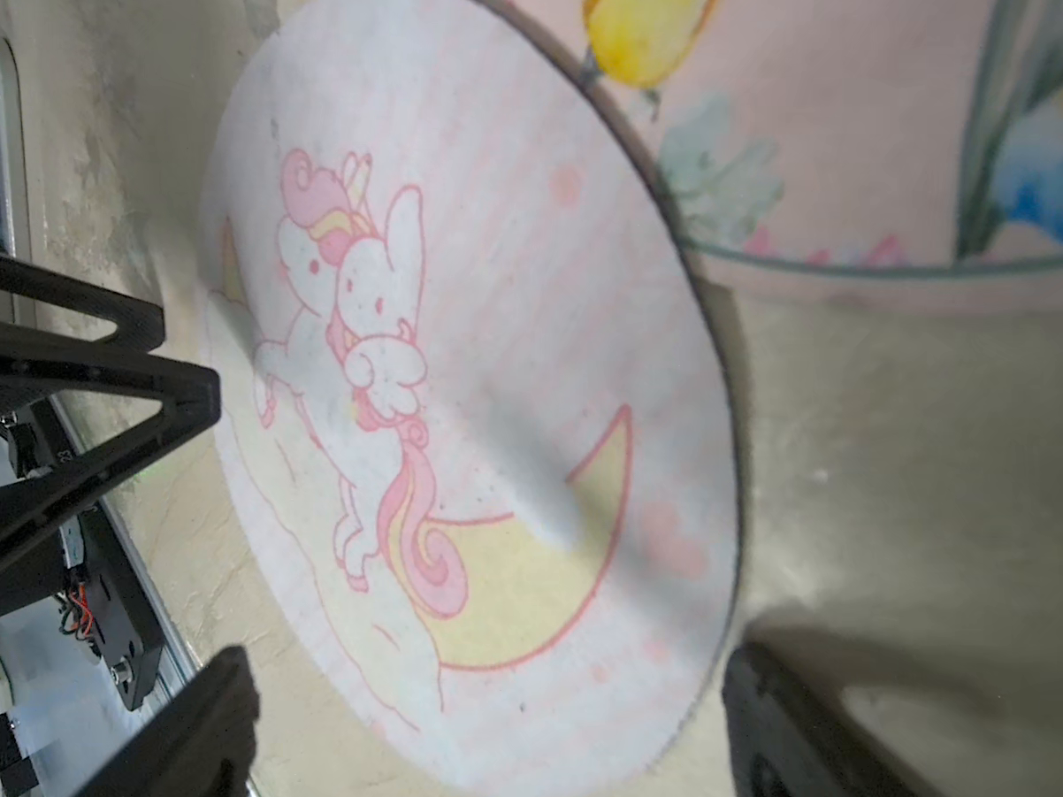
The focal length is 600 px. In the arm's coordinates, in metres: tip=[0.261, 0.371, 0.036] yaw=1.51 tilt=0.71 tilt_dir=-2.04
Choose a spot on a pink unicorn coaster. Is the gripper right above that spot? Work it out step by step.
Pink unicorn coaster: pixel (472, 391)
Where the gripper would land: (587, 602)
Offset right in the picture ≈ -0.029 m
Offset up in the picture ≈ 0.035 m
Picture right, in the arm's axes = (cos(yaw), sin(yaw)) = (cos(1.51), sin(1.51)) = (0.061, 0.998)
Picture up, in the arm's axes = (-sin(yaw), cos(yaw)) = (-0.998, 0.061)
Move = offset right × picture right + offset up × picture up = -0.029 × (0.061, 0.998) + 0.035 × (-0.998, 0.061) = (-0.037, -0.027) m
Target = tip + move = (0.261, 0.371) + (-0.037, -0.027) = (0.224, 0.344) m
Length of the move = √((-0.037)² + (-0.027)²) = 0.046 m
Lined up (within 0.02 m)? 0.046 ≥ 0.02, so no
